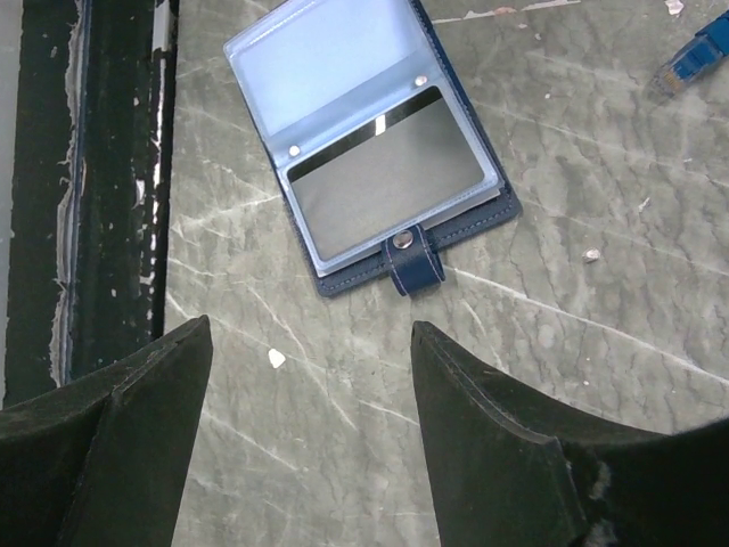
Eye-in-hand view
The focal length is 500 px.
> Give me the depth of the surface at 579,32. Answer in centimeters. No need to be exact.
23 cm
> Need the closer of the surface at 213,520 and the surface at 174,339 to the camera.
the surface at 174,339
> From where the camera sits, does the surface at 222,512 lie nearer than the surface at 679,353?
no
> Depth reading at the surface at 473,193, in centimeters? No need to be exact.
22 cm
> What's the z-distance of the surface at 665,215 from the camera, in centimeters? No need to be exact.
22 cm
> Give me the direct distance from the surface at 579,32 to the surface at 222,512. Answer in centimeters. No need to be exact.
30 cm
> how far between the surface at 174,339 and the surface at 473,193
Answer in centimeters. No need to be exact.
15 cm
